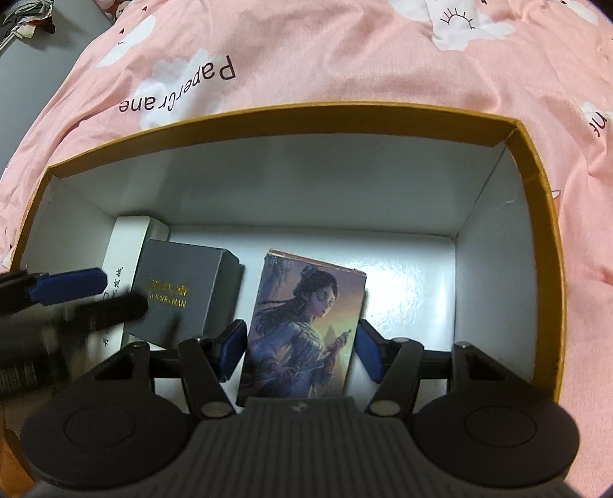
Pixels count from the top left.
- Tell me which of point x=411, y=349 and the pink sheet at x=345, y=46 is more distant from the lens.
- the pink sheet at x=345, y=46
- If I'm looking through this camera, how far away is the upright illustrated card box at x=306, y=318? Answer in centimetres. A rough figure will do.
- about 13 cm
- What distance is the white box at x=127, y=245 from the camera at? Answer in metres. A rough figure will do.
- about 0.21 m
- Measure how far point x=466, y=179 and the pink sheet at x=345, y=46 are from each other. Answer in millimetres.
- about 153 mm
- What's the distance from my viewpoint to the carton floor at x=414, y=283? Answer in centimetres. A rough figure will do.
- about 18 cm
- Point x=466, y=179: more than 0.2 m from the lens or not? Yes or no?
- no
